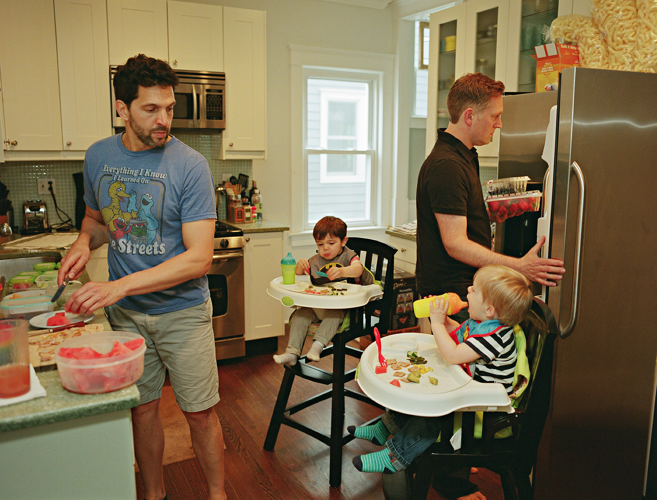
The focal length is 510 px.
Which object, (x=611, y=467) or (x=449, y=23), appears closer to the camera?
(x=611, y=467)

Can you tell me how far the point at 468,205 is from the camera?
2037 mm

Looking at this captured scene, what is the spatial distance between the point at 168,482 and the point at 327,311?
1.08 meters

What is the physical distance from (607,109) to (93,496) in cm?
207

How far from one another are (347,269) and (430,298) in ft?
3.03

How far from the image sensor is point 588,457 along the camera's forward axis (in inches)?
82.3

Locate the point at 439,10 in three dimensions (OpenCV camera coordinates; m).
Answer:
(0.89, -1.92, 4.13)

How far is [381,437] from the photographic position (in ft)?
6.09

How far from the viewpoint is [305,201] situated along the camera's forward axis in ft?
15.3

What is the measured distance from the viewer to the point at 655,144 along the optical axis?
79.1 inches

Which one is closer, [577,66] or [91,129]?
[577,66]

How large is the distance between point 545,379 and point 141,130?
1.52 metres

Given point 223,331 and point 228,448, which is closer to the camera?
point 228,448

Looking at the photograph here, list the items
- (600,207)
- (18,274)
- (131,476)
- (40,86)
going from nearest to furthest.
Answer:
(131,476)
(600,207)
(18,274)
(40,86)

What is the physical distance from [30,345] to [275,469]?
147cm

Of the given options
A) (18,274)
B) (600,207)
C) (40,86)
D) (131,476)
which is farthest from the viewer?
(40,86)

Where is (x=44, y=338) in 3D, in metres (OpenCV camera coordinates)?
(-0.78, 0.24, 1.42)

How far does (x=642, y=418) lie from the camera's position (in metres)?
2.18

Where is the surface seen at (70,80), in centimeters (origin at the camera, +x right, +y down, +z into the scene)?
(-171, -112, 341)

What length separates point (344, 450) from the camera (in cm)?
261

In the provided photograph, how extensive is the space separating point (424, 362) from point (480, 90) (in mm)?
1071

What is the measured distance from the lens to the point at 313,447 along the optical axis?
2.66 metres

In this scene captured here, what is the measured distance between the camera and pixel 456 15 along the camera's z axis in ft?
12.1
